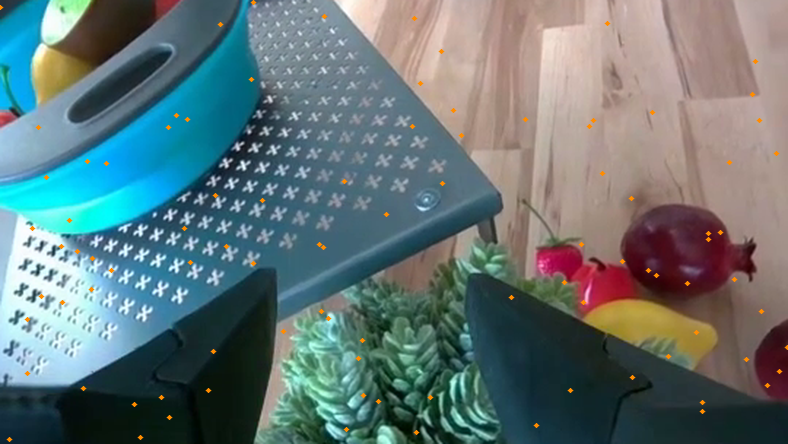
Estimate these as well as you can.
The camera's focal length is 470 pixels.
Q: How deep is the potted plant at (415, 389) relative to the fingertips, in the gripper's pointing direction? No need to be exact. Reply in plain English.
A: 2 cm ahead.
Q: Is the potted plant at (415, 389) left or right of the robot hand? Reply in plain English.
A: Right for the potted plant at (415, 389).
